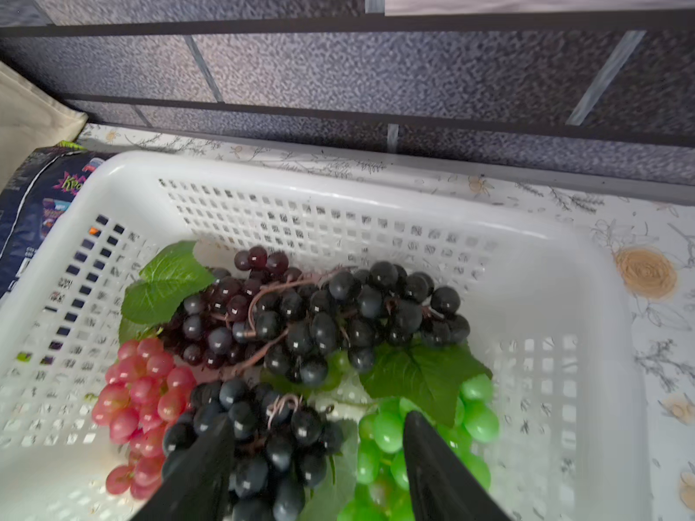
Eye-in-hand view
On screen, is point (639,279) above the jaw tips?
Yes.

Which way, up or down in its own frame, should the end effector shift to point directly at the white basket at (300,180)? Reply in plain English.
Shift up.

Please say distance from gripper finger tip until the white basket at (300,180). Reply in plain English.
About 0.142 m from the white basket at (300,180).

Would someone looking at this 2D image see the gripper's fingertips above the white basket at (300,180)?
No.

